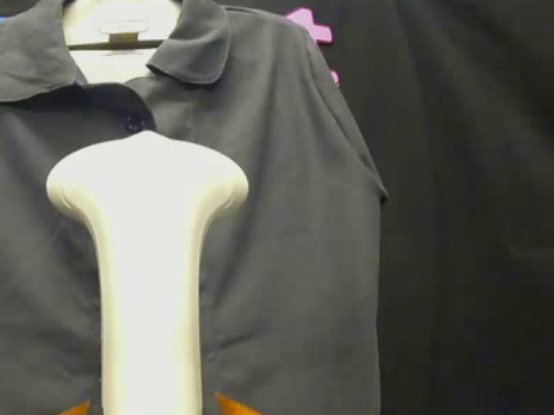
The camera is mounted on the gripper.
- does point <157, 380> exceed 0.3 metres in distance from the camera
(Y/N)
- N
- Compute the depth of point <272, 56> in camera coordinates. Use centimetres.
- 45.3 centimetres
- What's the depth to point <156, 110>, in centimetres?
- 38.1 centimetres
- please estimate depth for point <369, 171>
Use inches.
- 16.7 inches
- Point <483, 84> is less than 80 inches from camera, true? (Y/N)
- Y
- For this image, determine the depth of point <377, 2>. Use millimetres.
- 1395 millimetres
